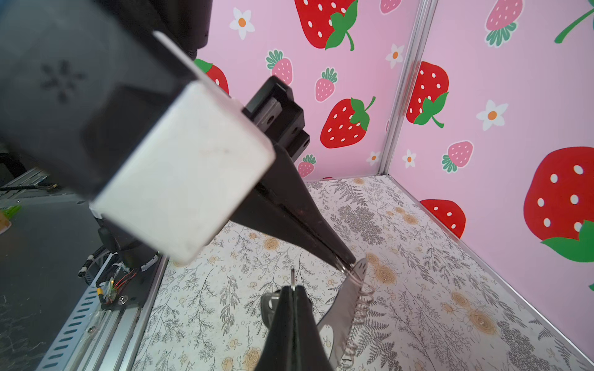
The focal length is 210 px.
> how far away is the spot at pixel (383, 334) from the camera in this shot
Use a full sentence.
In camera coordinates, the spot at pixel (383, 334) has a depth of 0.362 m.
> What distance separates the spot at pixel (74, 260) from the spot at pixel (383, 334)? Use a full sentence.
The 3D distance between the spot at pixel (74, 260) and the spot at pixel (383, 334) comes to 0.657 m.
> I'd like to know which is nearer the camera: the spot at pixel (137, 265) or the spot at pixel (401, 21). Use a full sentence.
Between the spot at pixel (137, 265) and the spot at pixel (401, 21), the lens is nearest to the spot at pixel (137, 265).
